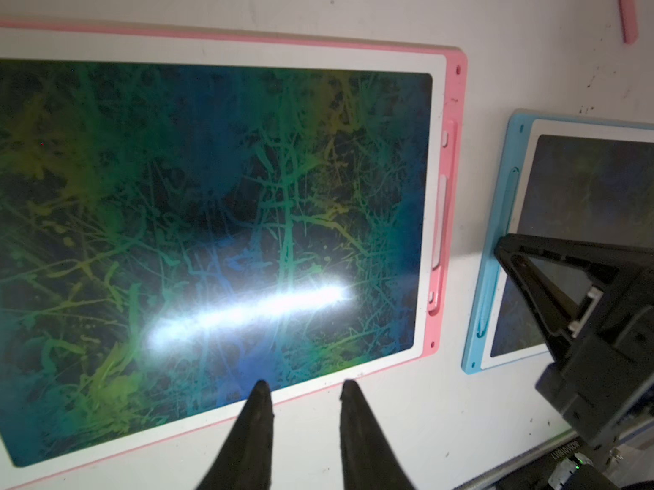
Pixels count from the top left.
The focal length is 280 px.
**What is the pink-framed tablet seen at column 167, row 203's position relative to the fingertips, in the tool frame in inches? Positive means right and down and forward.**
[-2.6, -1.6, +2.4]

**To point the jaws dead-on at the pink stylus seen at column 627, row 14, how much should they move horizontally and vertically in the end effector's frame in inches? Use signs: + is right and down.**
[+8.8, -5.0]

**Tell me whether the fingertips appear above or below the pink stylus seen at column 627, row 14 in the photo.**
below

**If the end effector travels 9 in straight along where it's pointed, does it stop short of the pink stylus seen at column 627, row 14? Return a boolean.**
false

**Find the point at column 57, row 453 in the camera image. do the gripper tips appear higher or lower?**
higher

